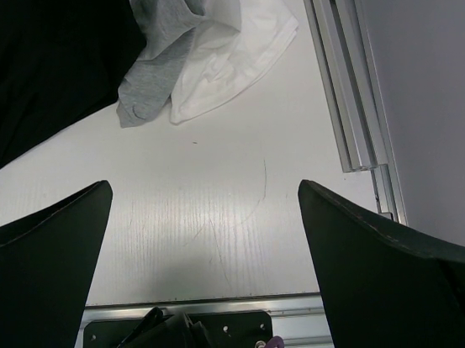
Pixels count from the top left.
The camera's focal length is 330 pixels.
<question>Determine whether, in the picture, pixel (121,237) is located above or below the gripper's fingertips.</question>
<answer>below</answer>
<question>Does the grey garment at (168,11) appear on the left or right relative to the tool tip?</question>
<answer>left</answer>
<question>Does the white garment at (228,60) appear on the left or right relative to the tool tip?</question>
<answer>right</answer>
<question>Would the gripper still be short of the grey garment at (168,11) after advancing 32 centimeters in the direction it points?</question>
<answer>nope</answer>
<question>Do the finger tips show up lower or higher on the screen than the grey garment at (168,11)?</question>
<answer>lower</answer>
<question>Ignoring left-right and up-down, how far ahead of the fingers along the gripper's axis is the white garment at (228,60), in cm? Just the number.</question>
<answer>28.5</answer>
